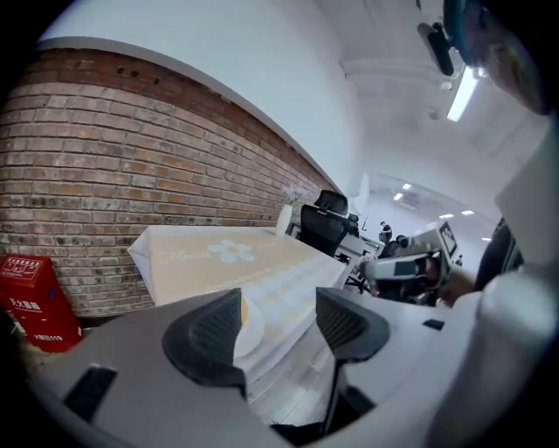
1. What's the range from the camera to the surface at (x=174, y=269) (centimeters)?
28.4
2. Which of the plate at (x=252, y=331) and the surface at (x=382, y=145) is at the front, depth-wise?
plate at (x=252, y=331)
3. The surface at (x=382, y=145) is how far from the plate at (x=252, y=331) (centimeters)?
360.1
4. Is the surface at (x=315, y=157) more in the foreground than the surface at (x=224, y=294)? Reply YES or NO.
NO
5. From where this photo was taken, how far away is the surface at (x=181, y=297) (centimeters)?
22.4
